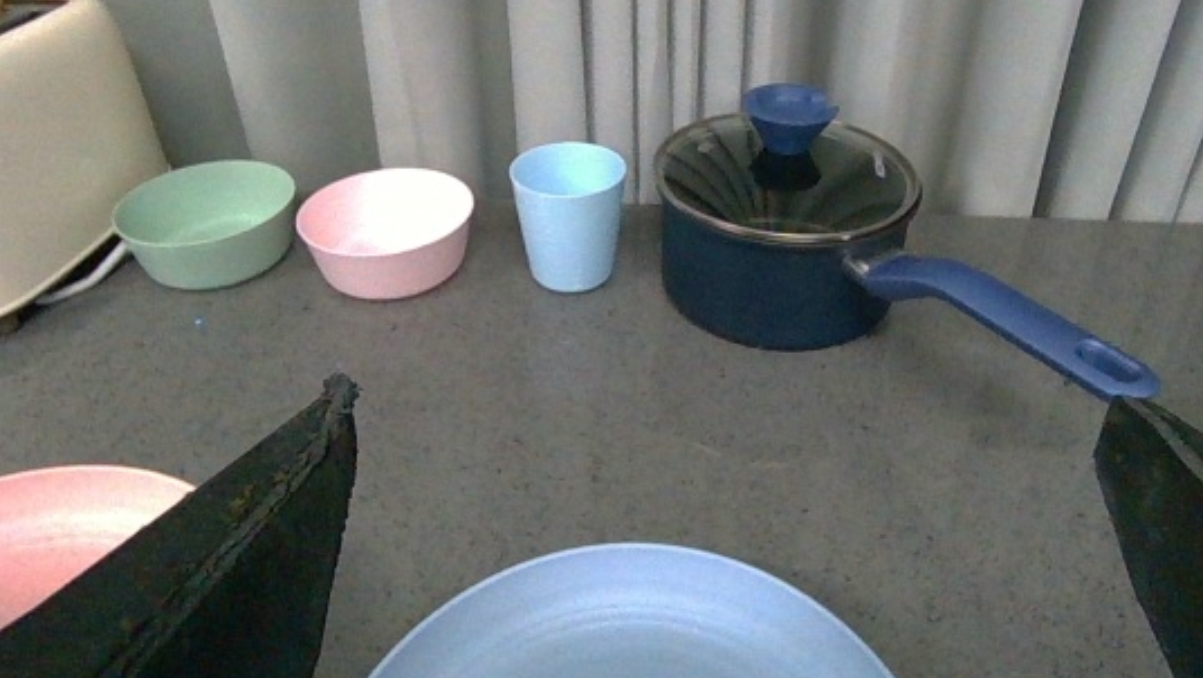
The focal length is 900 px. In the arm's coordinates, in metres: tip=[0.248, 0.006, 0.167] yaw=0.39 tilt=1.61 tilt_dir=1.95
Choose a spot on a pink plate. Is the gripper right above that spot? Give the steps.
Pink plate: at (19, 533)
Spot straight below the gripper: below the image
Error right in the image ≈ -0.296 m
Error up in the image ≈ 0.209 m
Image right, in the arm's axes = (cos(yaw), sin(yaw)) = (cos(0.39), sin(0.39)) = (0.925, 0.380)
Image up, in the arm's axes = (-sin(yaw), cos(yaw)) = (-0.380, 0.925)
Move = error right · image right + error up · image up = -0.296 · (0.925, 0.380) + 0.209 · (-0.380, 0.925) = (-0.353, 0.081) m
New position = tip + move = (0.248, 0.006) + (-0.353, 0.081) = (-0.105, 0.087) m
Length of the move = √((-0.353)² + 0.081²) = 0.362 m
Lined up (within 0.02 m)? 0.362 ≥ 0.02, so no
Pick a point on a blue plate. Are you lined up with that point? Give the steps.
Blue plate: at (629, 658)
Spot straight below the gripper: below the image
Error right in the image ≈ -0.022 m
Error up in the image ≈ 0.160 m
Image right, in the arm's axes = (cos(yaw), sin(yaw)) = (cos(0.39), sin(0.39)) = (0.925, 0.380)
Image up, in the arm's axes = (-sin(yaw), cos(yaw)) = (-0.380, 0.925)
Move = error right · image right + error up · image up = -0.022 · (0.925, 0.380) + 0.160 · (-0.380, 0.925) = (-0.081, 0.140) m
New position = tip + move = (0.248, 0.006) + (-0.081, 0.140) = (0.167, 0.146) m
Length of the move = √((-0.081)² + 0.140²) = 0.162 m
Lined up (within 0.02 m)? 0.162 ≥ 0.02, so no
